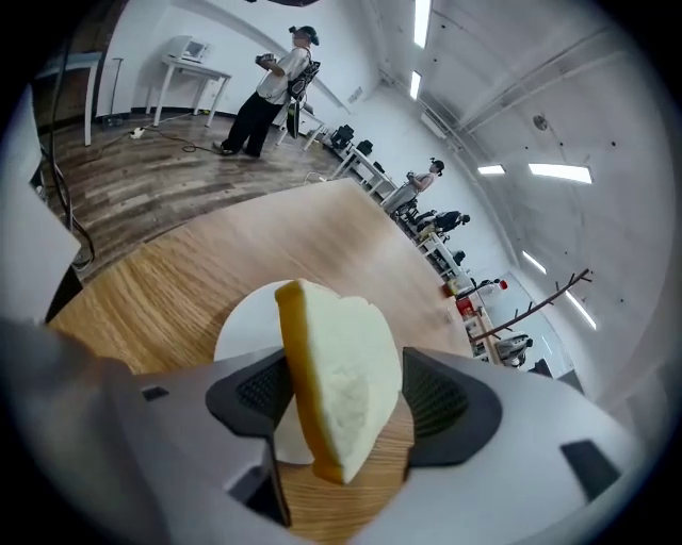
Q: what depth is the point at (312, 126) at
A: 3.93 m
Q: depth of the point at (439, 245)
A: 3.52 m
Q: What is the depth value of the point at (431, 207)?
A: 5.32 m
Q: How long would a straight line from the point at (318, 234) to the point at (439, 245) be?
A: 4.01 m
